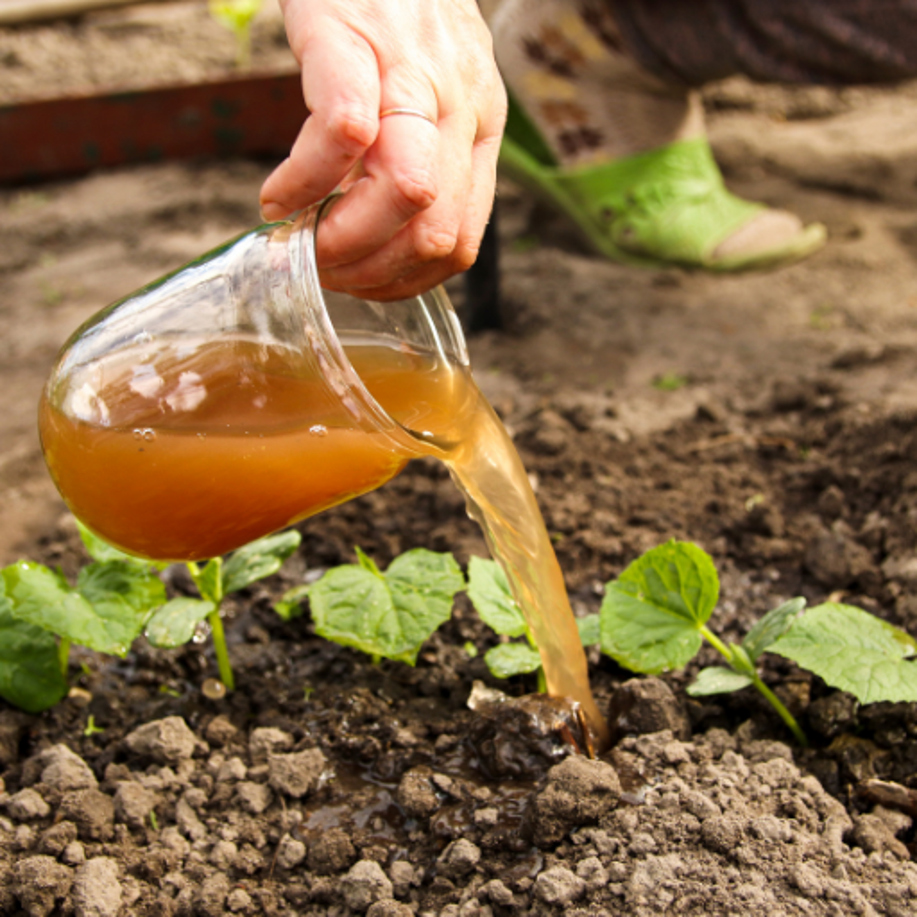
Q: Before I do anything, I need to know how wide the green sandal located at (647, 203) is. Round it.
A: Looks like 8 centimetres.
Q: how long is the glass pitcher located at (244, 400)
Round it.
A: 14 centimetres, roughly.
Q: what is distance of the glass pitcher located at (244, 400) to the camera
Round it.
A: 48 centimetres or so.
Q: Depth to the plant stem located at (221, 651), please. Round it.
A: 61 centimetres.
